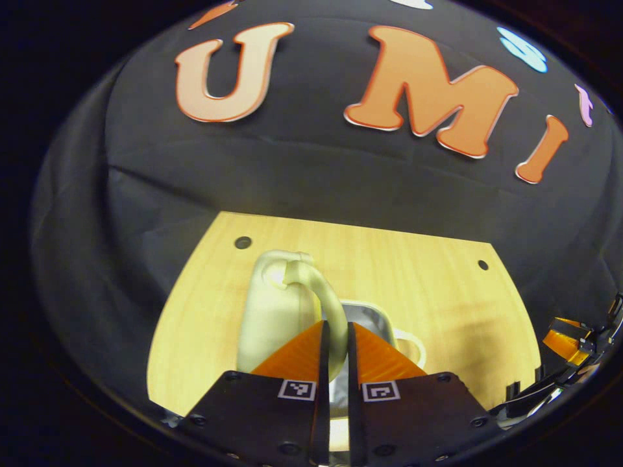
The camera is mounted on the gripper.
Input: i need the depth for the surface at (398, 388)
(A) 1.6 centimetres (B) 5.6 centimetres (C) 3.7 centimetres (D) 2.5 centimetres
Output: (B)
Input: i need the depth for the surface at (386, 222)
(A) 9.2 centimetres (B) 66.9 centimetres (C) 34.5 centimetres (D) 17.8 centimetres
Output: (B)
Input: i need the depth for the surface at (427, 163)
(A) 67.5 centimetres (B) 45.1 centimetres (C) 30.1 centimetres (D) 20.1 centimetres
Output: (B)
Input: i need the depth for the surface at (349, 347)
(A) 10.5 centimetres (B) 15.0 centimetres
Output: (A)
Input: i need the depth for the surface at (252, 135)
(A) 45.4 centimetres (B) 250.3 centimetres (C) 80.2 centimetres (D) 141.7 centimetres
Output: (A)
